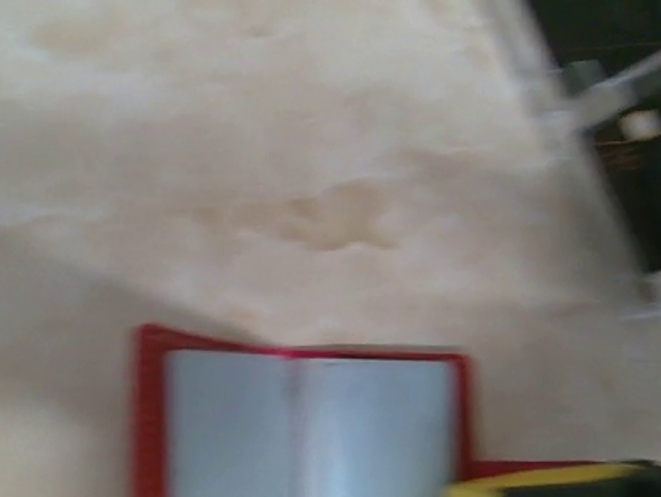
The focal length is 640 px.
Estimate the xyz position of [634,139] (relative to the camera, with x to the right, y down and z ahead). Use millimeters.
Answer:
(128, -45, 282)

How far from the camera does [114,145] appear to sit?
0.213 metres

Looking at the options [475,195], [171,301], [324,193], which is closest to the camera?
[171,301]

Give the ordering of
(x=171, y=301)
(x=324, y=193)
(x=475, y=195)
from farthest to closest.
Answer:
(x=475, y=195)
(x=324, y=193)
(x=171, y=301)

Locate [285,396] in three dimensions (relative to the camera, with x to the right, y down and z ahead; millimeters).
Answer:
(-15, 49, 208)

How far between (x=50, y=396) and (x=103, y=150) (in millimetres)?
83

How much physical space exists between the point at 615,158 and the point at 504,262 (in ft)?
0.230

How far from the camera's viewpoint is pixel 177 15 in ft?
0.768

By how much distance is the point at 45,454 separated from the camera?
18.1 cm

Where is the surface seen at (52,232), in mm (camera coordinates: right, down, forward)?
(-89, -5, 198)

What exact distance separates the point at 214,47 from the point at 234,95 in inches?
0.76

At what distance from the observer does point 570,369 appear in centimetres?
27.3

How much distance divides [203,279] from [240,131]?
57 millimetres

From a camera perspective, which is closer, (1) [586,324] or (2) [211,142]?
(2) [211,142]

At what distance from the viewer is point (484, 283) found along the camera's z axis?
0.264 m

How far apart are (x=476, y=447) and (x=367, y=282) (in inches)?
3.05

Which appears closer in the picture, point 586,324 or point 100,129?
point 100,129

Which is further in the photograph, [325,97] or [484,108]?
[484,108]

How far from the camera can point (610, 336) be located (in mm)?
287

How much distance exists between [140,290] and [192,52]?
90 mm

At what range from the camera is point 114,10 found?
224mm

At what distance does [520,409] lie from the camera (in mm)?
258

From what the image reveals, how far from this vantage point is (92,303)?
198 mm
